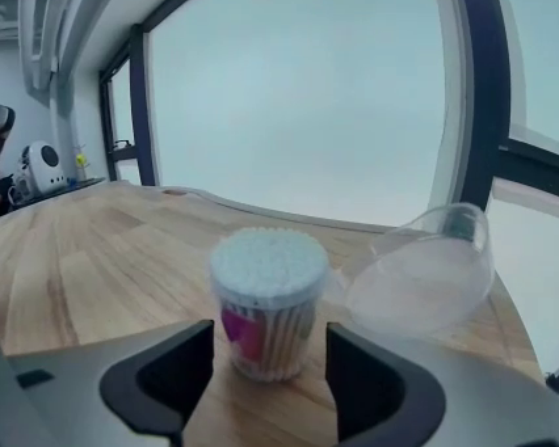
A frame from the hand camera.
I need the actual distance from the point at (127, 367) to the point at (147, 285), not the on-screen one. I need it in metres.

0.153 metres

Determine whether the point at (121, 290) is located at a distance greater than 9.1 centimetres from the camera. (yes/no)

yes

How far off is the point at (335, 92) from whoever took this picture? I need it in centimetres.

56.1 centimetres

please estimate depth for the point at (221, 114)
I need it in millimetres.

814 millimetres

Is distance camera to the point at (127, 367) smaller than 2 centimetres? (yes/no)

no

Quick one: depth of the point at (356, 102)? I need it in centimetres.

54.3 centimetres

